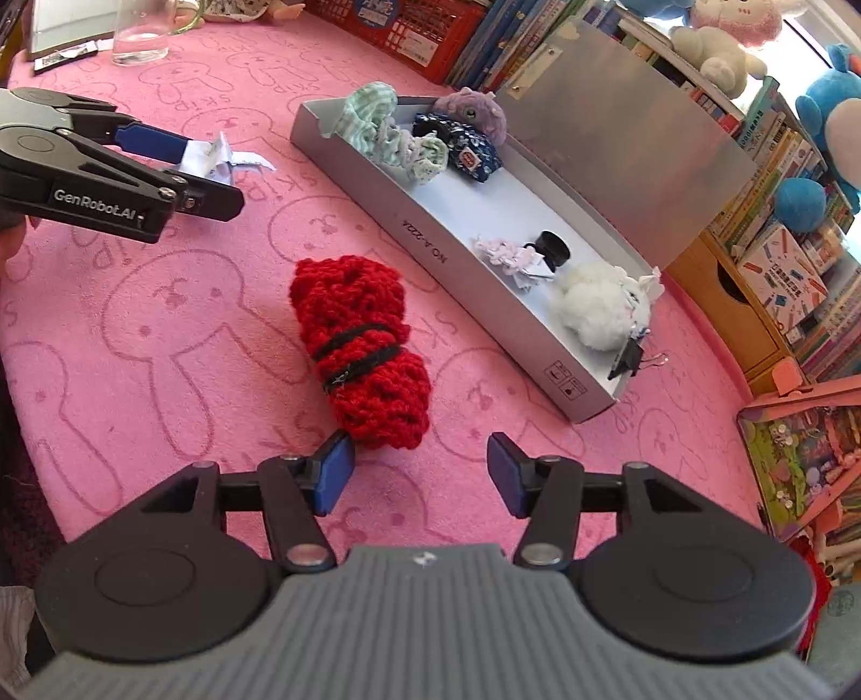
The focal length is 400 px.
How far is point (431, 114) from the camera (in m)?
0.342
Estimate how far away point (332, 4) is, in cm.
51.5
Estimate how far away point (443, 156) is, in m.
0.288
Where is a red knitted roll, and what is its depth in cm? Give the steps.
Pixel: (339, 297)
Opposite edges: (316, 365), (406, 340)
Size in pixels = √((406 - 316)² + (365 - 340)²) = 93 px
Real size ≈ 3.9 cm
Depth = focal length × real size / size in pixels = 400 × 3.9 / 93 = 16.8 cm
